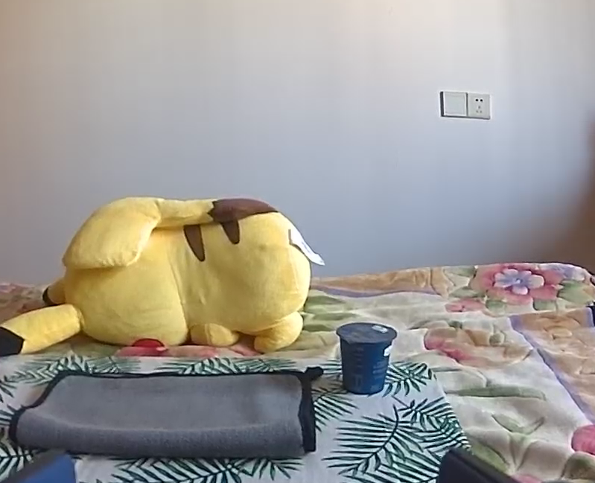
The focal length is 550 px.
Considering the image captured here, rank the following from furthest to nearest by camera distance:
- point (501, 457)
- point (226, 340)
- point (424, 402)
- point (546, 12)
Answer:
point (546, 12), point (226, 340), point (424, 402), point (501, 457)

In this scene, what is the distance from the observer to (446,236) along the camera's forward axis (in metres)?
1.765

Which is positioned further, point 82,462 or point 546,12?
point 546,12

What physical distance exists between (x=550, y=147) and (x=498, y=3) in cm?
50.7

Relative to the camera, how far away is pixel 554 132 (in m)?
1.681

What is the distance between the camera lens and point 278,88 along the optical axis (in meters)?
1.707

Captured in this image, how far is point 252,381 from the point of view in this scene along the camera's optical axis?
594 millimetres

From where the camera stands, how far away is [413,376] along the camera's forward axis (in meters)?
0.628

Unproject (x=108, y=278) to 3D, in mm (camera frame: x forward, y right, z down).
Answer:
(752, -268, 49)

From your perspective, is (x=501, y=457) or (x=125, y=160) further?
(x=125, y=160)

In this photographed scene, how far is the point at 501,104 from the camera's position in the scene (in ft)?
5.510

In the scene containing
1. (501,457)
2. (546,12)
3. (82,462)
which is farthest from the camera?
(546,12)

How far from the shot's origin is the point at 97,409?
51.4 centimetres

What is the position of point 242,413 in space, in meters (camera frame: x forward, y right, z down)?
(0.517, -0.053, 0.167)

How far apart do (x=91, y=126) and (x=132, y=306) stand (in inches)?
47.15

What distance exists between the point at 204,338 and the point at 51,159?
4.250 ft

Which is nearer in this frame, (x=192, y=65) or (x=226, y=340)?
(x=226, y=340)

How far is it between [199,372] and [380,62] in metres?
1.331

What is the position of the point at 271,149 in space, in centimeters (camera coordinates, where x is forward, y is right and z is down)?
(174.3, -8.0, -29.3)

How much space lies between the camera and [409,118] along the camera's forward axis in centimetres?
170.5

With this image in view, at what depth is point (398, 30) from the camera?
1.659 meters

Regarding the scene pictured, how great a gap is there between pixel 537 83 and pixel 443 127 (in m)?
0.369

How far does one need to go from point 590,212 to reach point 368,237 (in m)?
0.791
